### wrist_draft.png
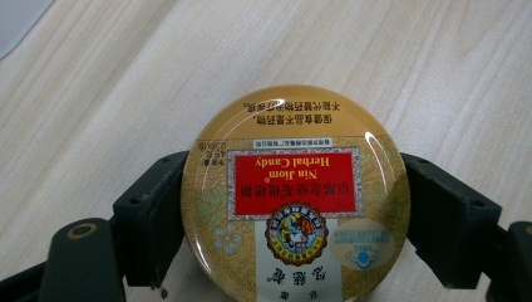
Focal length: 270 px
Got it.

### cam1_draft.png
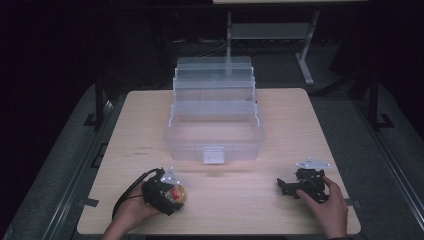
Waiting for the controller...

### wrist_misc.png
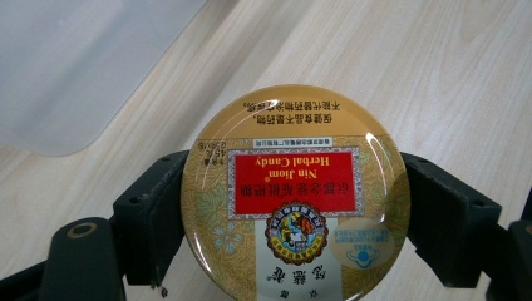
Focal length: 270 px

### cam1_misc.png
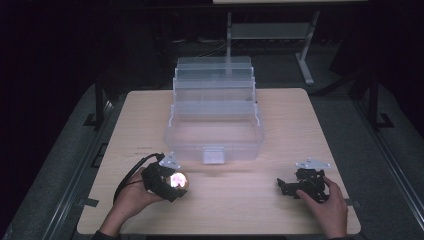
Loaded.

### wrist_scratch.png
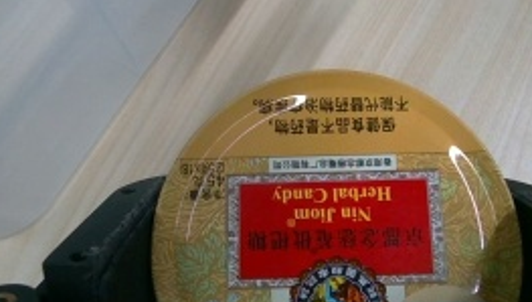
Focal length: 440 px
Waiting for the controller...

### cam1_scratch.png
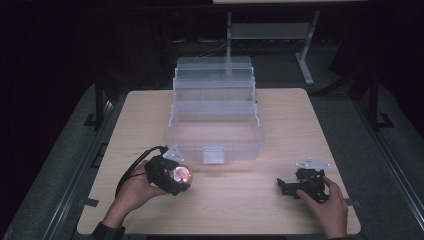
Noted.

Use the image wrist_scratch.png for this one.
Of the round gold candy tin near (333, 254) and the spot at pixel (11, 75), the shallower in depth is the round gold candy tin near (333, 254).
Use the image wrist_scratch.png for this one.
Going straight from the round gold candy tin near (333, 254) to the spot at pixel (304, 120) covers 1.0 inches.
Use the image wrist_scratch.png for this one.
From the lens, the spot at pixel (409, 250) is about 2.9 inches away.
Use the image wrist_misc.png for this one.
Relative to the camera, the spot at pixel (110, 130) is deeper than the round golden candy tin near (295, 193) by 3.4 inches.
